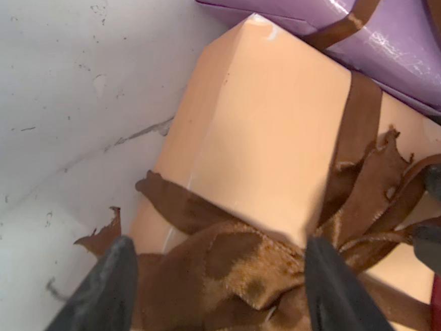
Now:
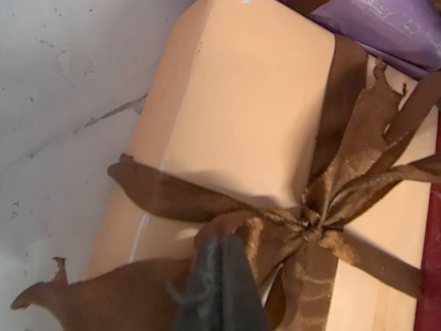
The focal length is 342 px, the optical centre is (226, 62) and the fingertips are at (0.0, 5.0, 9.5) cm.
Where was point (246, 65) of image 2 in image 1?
[269, 96]
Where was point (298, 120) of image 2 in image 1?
[315, 155]
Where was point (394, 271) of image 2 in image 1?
[402, 310]
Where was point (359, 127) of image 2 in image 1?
[366, 183]
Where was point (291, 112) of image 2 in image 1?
[309, 146]
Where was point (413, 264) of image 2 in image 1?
[422, 300]
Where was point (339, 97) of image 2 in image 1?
[354, 130]
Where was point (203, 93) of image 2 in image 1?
[228, 122]
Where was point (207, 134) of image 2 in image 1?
[230, 160]
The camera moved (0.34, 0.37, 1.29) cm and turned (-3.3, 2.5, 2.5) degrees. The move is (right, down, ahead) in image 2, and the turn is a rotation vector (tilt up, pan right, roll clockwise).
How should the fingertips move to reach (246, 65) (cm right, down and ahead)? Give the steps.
Same point in image 1: (269, 96)
Lens distortion: small, but non-square pixels can throw off triangulation
Estimated depth: about 12.7 cm
Right of the camera = (x - centre x) * depth / focal length = (246 - 226) * 12.7 / 342 = 0.7 cm
Down from the camera = (y - centre y) * depth / focal length = (65 - 62) * 12.7 / 342 = 0.1 cm
Offset = (right, down, depth) - fingertips = (0.7, 0.1, 12.7) - (0.0, 5.0, 9.5) = (0.7, -4.9, 3.2) cm
Is that point where the fingertips would close? no
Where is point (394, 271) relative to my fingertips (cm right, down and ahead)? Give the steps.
Same point in image 1: (402, 310)
Lens distortion: small
Without the rotation = (402, 310) rotated by (3.3, -2.5, -2.5) degrees = (387, 269)
Shift in x = 387 - 394 = -7 px, too small to triangulate
Estimated depth: about 14.2 cm
Right of the camera: about 7.0 cm
Down from the camera: about 8.2 cm
Offset = (right, down, depth) - fingertips = (7.0, 8.2, 14.2) - (0.0, 5.0, 9.5) = (7.0, 3.2, 4.7) cm
Is that point where the fingertips would close? no
